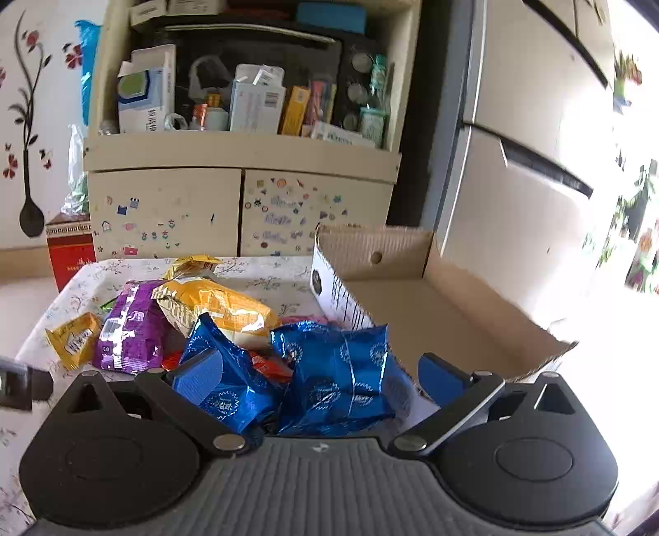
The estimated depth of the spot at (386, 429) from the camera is twenty-one centimetres.
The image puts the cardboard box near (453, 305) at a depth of forty centimetres.
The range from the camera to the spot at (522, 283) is sixty-two centimetres.
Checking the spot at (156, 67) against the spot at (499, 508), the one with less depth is the spot at (499, 508).
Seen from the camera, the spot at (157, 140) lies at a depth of thirty-eight centimetres.
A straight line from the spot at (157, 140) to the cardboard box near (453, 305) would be fifty centimetres long.
